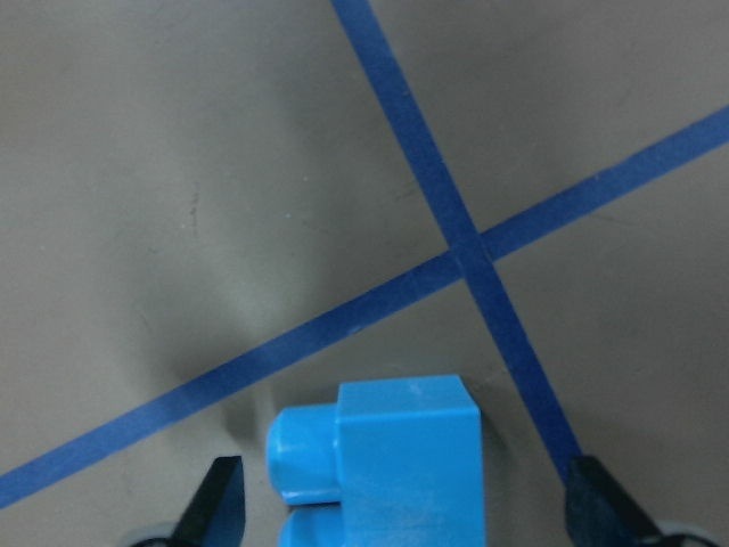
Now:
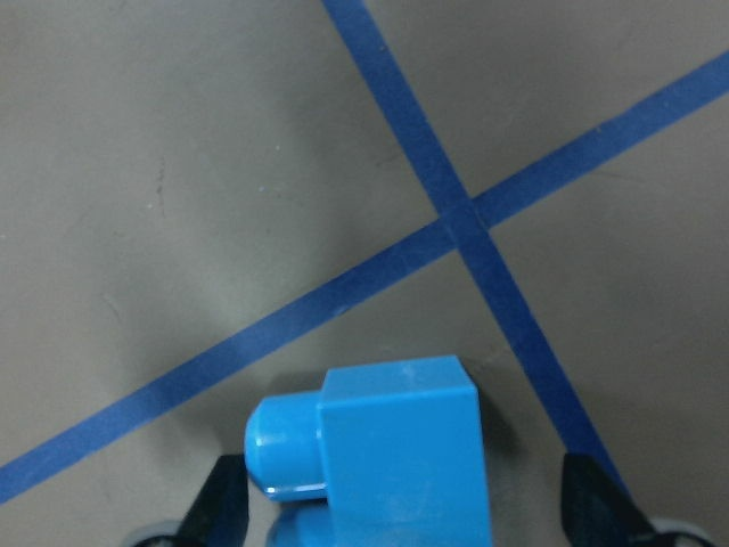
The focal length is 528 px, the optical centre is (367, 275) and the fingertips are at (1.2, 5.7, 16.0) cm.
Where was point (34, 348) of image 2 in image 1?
[67, 353]
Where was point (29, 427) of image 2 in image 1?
[57, 426]
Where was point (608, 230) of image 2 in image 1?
[601, 268]
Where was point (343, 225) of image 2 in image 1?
[361, 251]
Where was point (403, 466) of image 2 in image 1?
[411, 476]
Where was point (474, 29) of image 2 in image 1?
[489, 81]
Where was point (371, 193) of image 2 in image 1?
[389, 224]
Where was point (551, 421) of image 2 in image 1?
[541, 437]
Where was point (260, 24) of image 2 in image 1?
[295, 65]
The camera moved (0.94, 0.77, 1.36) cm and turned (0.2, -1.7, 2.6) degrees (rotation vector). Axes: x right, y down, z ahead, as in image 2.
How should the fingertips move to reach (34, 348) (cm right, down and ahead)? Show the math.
In image 1: (67, 353)
Lens distortion: small
With the camera's turn undone = (67, 353) rotated by (-0.2, 1.7, -2.6) degrees = (91, 367)
Parallax in x = 91 − 34 = 57 px
Pixels from centre = 91 − 367 = -276 px
Depth = (focal length × move right − pixels from centre × move ahead) ÷ parallax = (528 × 0.94 − (-276) × 1.36) ÷ 57 = (496.32 − (-375.36)) ÷ 57 = 871.68 ÷ 57 = 15.3 cm
Right of the camera = (x − centre x) × depth ÷ focal length = (34 − 367) × 15.3 ÷ 528 = -9.6 cm
Down from the camera = (y − centre y) × depth ÷ focal length = (348 − 275) × 15.3 ÷ 528 = 2.1 cm
From the fingertips = (right, down, depth) − fingertips = (-9.6, 2.1, 15.3) − (1.2, 5.7, 16.0) = (-10.8, -3.6, -0.7) cm
Between the fingers? no
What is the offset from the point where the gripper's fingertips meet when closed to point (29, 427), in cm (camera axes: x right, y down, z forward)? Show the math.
In image 1: (57, 426)
Lens distortion: small
With the camera's turn undone = (57, 426) rotated by (-0.2, 1.7, -2.6) degrees = (84, 439)
Parallax in x = 84 − 29 = 55 px
Pixels from centre = 84 − 367 = -283 px
Depth = (focal length × move right − pixels from centre × move ahead) ÷ parallax = (528 × 0.94 − (-283) × 1.36) ÷ 55 = (496.32 − (-384.88)) ÷ 55 = 881.2 ÷ 55 = 16.0 cm
Right of the camera = (x − centre x) × depth ÷ focal length = (29 − 367) × 16.0 ÷ 528 = -10.2 cm
Down from the camera = (y − centre y) × depth ÷ focal length = (427 − 275) × 16.0 ÷ 528 = 4.6 cm
From the fingertips = (right, down, depth) − fingertips = (-10.2, 4.6, 16.0) − (1.2, 5.7, 16.0) = (-11.4, -1.1, 0.0) cm
Between the fingers? no
